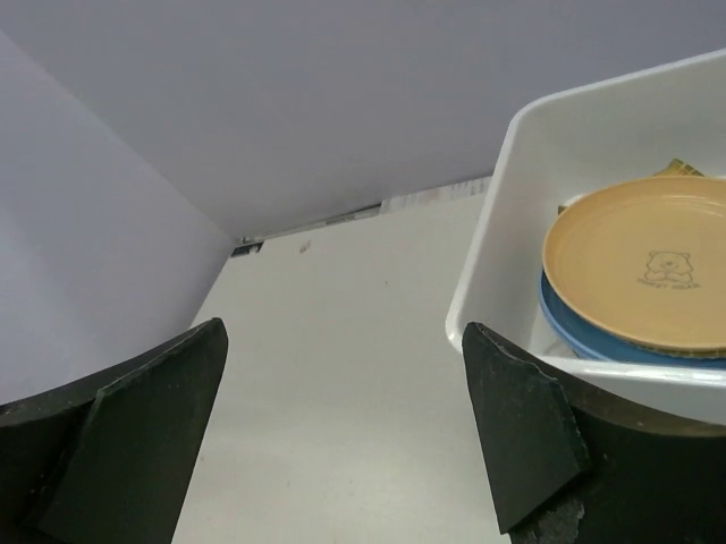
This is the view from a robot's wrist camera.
lateral correction for the orange-yellow plate located at <633, 255>: right 238 mm
lateral correction for the light blue plate located at <591, 342>: right
the orange-yellow plate located at <633, 255> distance along gripper axis: 176 mm
gripper advance to level with the light blue plate located at <591, 342>: 105 mm
